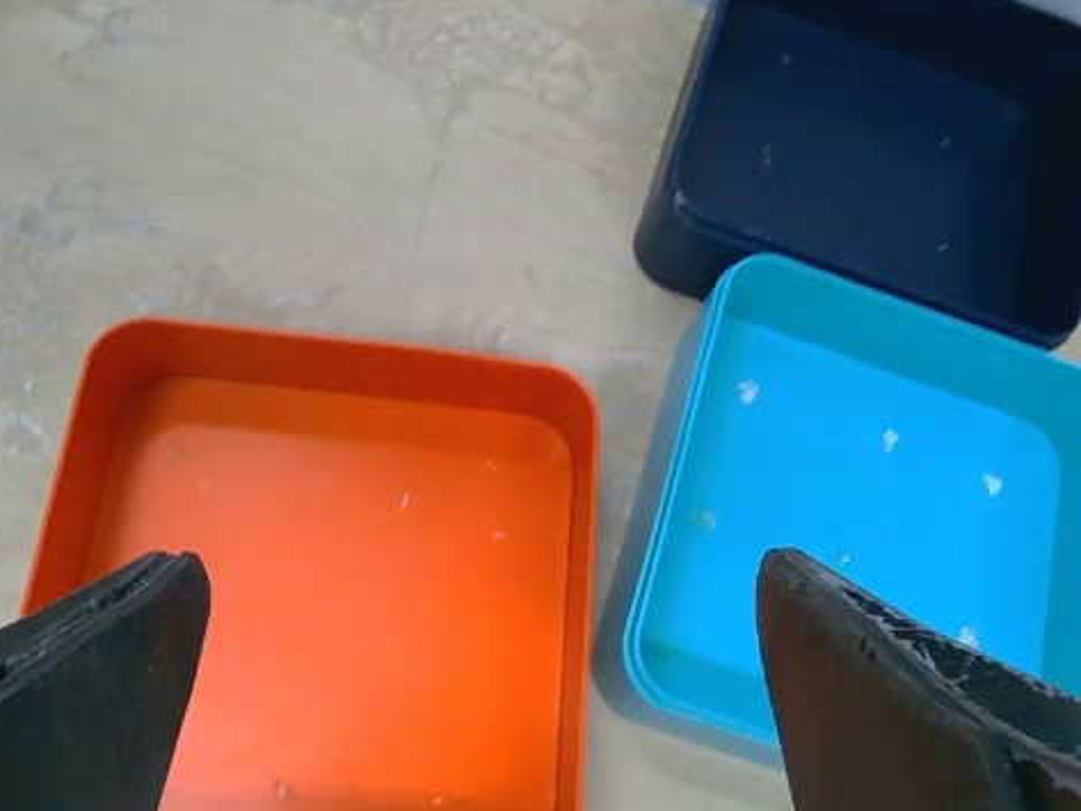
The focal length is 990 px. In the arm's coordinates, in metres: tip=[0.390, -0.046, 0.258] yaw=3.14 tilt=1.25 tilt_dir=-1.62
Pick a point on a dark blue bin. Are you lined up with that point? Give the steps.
Dark blue bin: at (881, 147)
Spot straight below the gripper: (408, 730)
Error right in the image: about 0.224 m
Error up in the image: about 0.281 m
Image right, in the arm's axes = (cos(yaw), sin(yaw)) = (cos(3.14), sin(3.14)) = (-1.000, 0.002)
Image up, in the arm's axes = (-sin(yaw), cos(yaw)) = (-0.002, -1.000)
Move = error right * image right + error up * image up = 0.224 * (-1.000, 0.002) + 0.281 * (-0.002, -1.000) = (-0.225, -0.281) m
Target = tip + move = (0.390, -0.046) + (-0.225, -0.281) = (0.165, -0.327) m
Distance to move = sqrt((-0.225)^2 + (-0.281)^2) = 0.360 m
Lined up (within 0.02 m)? 0.360 >= 0.02, so no
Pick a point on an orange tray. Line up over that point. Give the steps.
Orange tray: at (369, 471)
Spot straight below the gripper: (408, 730)
Error right in the image: about -0.020 m
Error up in the image: about 0.098 m
Image right, in the arm's axes = (cos(yaw), sin(yaw)) = (cos(3.14), sin(3.14)) = (-1.000, 0.002)
Image up, in the arm's axes = (-sin(yaw), cos(yaw)) = (-0.002, -1.000)
Move = error right * image right + error up * image up = -0.020 * (-1.000, 0.002) + 0.098 * (-0.002, -1.000) = (0.020, -0.098) m
Target = tip + move = (0.390, -0.046) + (0.020, -0.098) = (0.410, -0.144) m
Distance to move = sqrt(0.020^2 + (-0.098)^2) = 0.100 m
Lined up before the move (within 0.02 m)? 0.100 >= 0.02, so no
